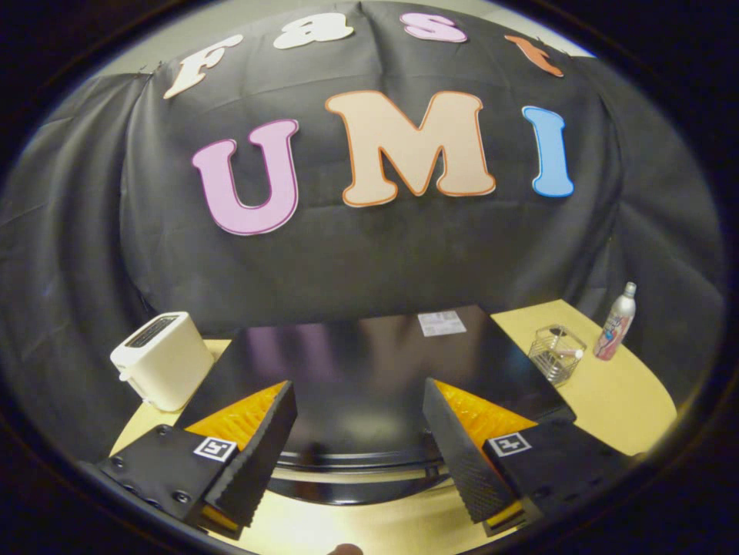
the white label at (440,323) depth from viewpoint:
28 centimeters
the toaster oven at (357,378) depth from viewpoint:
21 centimeters
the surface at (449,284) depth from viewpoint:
59 centimeters
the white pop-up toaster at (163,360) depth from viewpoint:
32 centimeters
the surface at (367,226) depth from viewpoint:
54 centimeters
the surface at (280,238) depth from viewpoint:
55 centimeters
